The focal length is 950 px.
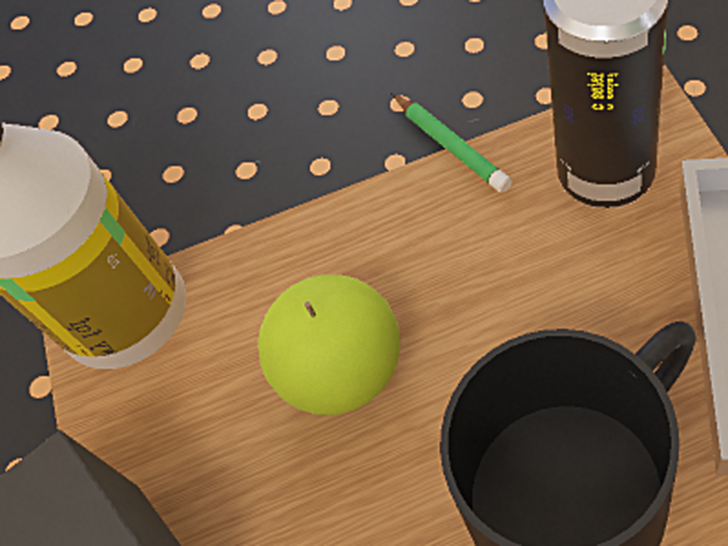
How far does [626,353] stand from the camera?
36.2cm

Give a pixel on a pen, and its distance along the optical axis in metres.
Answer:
[455, 145], 0.518 metres

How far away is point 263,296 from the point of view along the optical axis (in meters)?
0.51

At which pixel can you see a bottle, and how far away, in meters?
(46,232), 0.412 meters

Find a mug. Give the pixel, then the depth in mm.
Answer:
[566,459], 424 mm

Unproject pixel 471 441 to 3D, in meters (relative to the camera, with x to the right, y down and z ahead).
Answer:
(0.046, 0.071, 0.407)

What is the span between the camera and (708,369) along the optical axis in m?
0.41

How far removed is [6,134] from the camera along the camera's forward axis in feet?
1.33

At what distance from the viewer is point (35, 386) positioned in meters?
0.51

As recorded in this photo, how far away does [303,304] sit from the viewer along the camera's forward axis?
0.43 meters

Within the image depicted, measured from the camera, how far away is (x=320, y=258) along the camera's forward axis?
511mm

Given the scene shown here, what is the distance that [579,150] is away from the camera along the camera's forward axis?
1.472 ft
